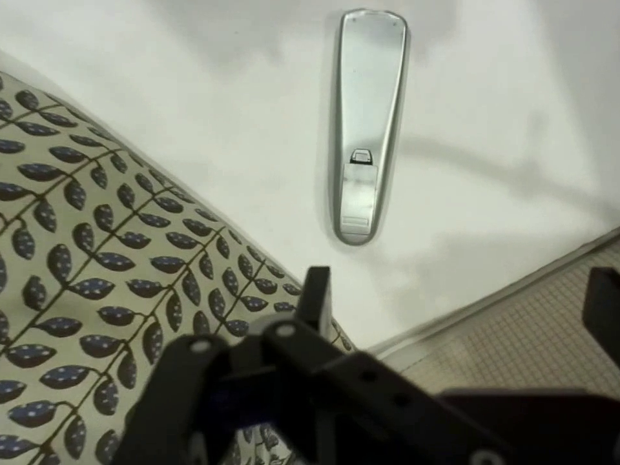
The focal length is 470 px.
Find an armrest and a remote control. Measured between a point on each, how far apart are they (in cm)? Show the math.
Armrest: pixel (524, 336), depth ~ 37.6 cm
Remote control: pixel (369, 91), depth ~ 33.8 cm
Difference in the image plane ~ 22.1 cm
Depth difference = 37.6 - 33.8 = 3.8 cm
Straight-line distance = sqrt(difference in the image plane**2 + depth difference**2) = sqrt(22.1**2 + 3.8**2) = 22.4 cm
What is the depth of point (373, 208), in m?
0.351
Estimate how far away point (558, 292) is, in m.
0.390
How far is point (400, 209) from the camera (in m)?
0.374
